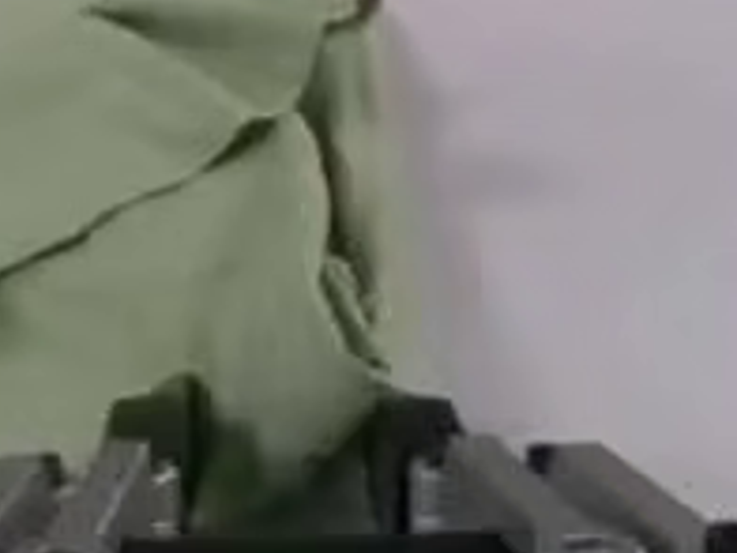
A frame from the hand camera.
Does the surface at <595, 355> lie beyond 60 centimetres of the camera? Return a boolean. false
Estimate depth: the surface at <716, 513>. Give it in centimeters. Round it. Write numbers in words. twenty-three centimetres
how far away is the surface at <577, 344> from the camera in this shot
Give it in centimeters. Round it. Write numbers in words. twenty-seven centimetres
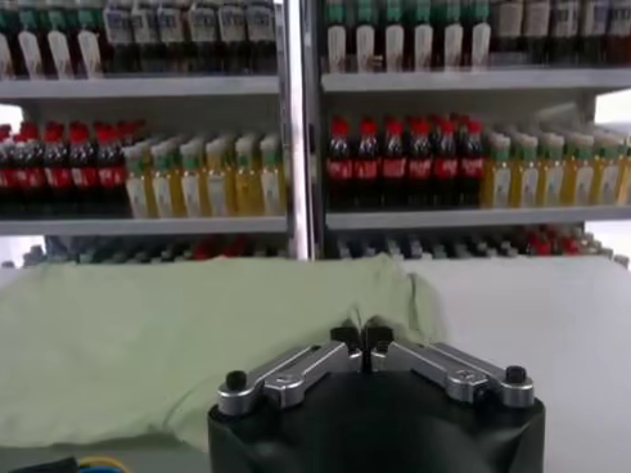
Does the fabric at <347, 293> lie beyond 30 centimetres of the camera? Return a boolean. true
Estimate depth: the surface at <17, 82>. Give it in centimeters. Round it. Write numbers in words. one hundred fourteen centimetres
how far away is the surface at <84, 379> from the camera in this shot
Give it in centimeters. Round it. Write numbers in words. thirty-nine centimetres
